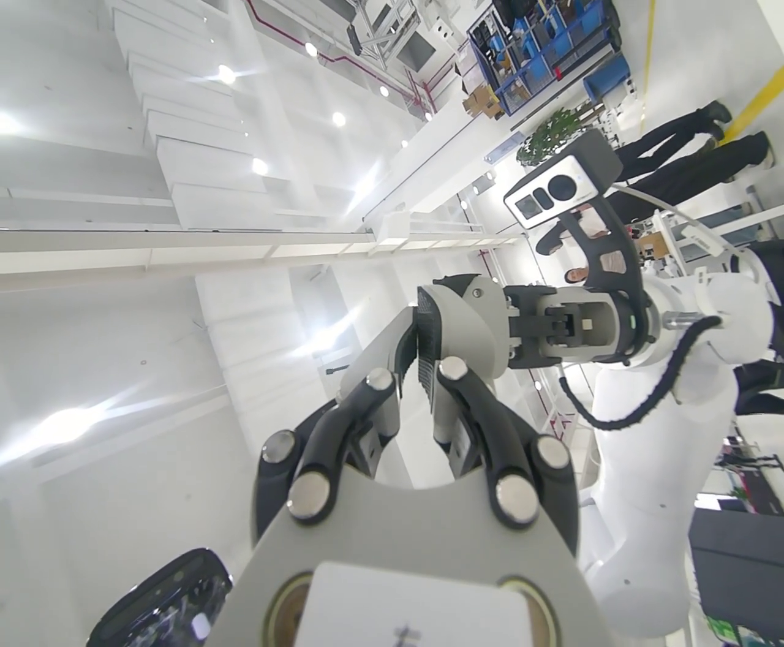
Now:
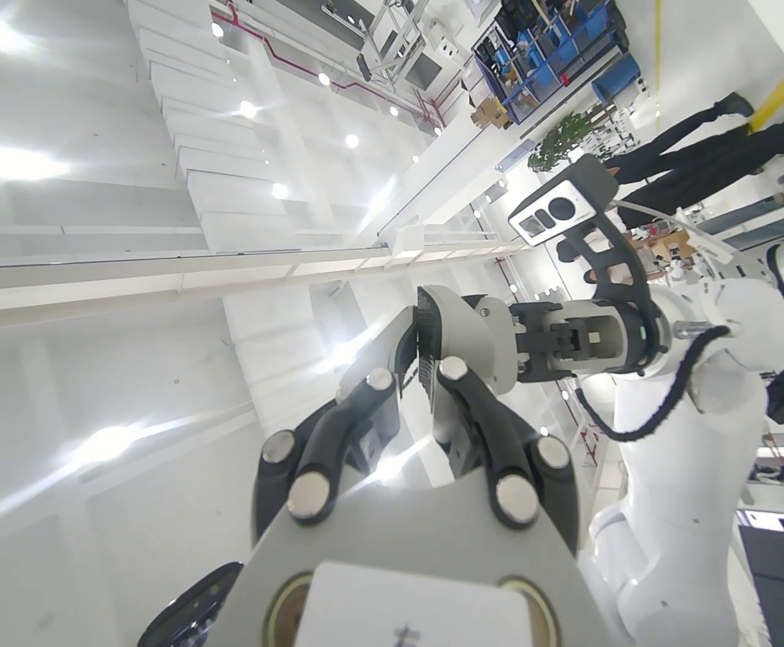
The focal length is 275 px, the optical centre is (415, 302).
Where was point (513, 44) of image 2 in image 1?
[509, 31]
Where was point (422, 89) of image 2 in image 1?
[415, 70]
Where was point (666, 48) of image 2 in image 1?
[656, 50]
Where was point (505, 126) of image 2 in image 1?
[496, 116]
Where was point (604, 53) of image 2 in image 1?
[597, 50]
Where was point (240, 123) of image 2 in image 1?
[217, 89]
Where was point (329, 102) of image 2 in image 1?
[316, 75]
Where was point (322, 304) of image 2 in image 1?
[302, 287]
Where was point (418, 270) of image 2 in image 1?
[403, 258]
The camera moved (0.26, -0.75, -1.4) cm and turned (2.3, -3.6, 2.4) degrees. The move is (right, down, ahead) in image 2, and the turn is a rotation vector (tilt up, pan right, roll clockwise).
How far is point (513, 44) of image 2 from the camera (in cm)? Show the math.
In image 1: (509, 31)
Lens distortion: small
Corrected for the turn = (509, 31) rotated by (-2.3, 3.6, -2.4) degrees = (514, 42)
Disparity in y = 42 − 44 = -2 px, too small to triangulate
Estimated depth ≈ 366.2 cm
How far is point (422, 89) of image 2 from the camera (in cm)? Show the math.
In image 1: (415, 70)
Lens distortion: small
Corrected for the turn = (415, 70) rotated by (-2.3, 3.6, -2.4) degrees = (423, 88)
Disparity in x = 423 − 422 = 1 px, too small to triangulate
Estimated depth ≈ 608.5 cm
